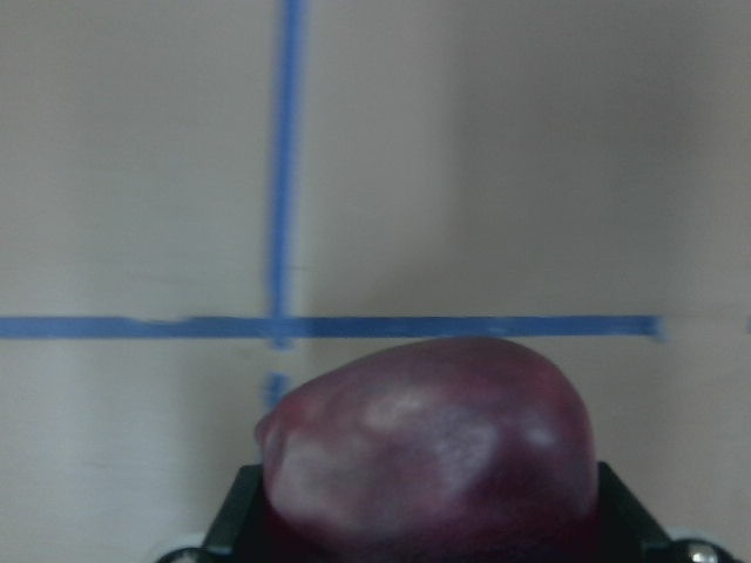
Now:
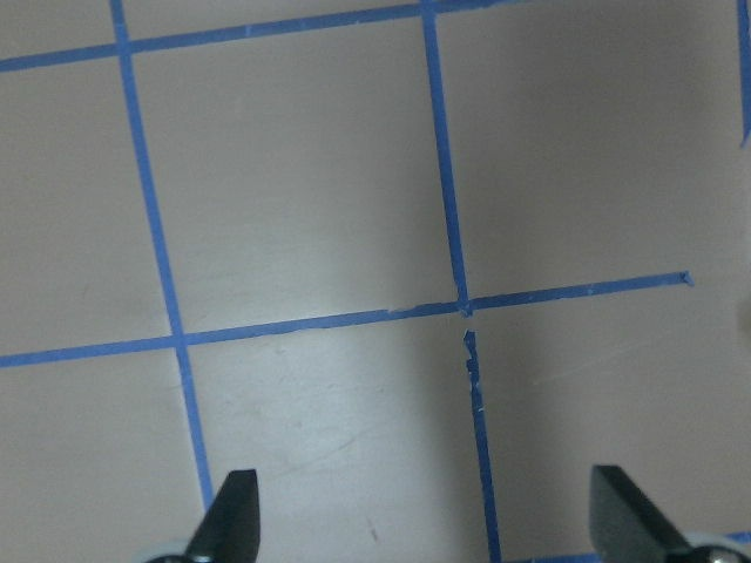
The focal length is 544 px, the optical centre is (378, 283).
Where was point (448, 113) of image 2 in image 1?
out of view
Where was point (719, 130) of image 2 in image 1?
out of view
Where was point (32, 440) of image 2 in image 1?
out of view
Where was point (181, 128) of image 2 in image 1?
out of view
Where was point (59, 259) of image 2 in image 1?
out of view
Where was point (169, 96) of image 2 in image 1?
out of view
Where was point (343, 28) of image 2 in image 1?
out of view
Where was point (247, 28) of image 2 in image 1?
out of view
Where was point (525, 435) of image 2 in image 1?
hidden
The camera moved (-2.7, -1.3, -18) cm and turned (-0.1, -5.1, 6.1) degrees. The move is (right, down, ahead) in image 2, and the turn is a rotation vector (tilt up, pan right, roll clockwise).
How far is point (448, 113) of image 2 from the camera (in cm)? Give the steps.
Same point in image 1: out of view, so can't triangulate
Depth ≈ 41.8 cm
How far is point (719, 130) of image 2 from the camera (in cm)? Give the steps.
Same point in image 1: out of view, so can't triangulate
Depth ≈ 42.3 cm
